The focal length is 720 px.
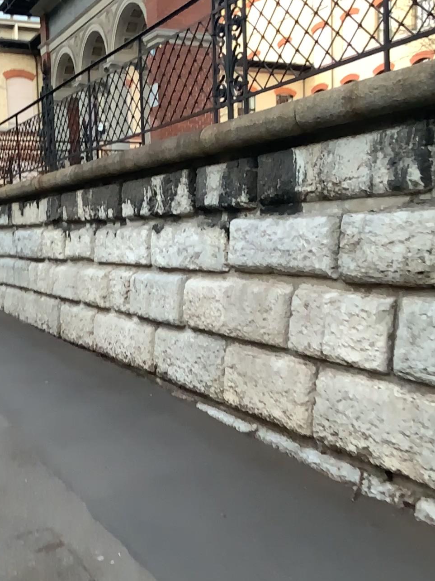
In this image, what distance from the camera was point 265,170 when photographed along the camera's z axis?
4.61 m

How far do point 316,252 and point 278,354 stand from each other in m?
0.71

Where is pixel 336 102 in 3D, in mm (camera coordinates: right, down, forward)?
(616, -975, 3806)

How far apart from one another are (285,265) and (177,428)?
1337 millimetres

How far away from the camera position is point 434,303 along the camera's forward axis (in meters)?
3.40

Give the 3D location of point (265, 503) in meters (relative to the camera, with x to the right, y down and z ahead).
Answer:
(0.24, 1.05, 3.58)

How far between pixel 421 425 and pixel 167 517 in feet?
4.20

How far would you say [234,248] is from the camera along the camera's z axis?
4874mm

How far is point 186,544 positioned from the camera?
3151 millimetres

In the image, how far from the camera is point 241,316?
4824mm

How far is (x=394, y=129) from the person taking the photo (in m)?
3.62

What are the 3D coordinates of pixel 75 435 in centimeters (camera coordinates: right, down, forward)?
(-92, 93, 459)

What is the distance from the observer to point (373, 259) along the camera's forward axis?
12.3 feet

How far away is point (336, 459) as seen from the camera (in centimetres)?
396

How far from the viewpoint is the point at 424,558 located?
9.93 feet
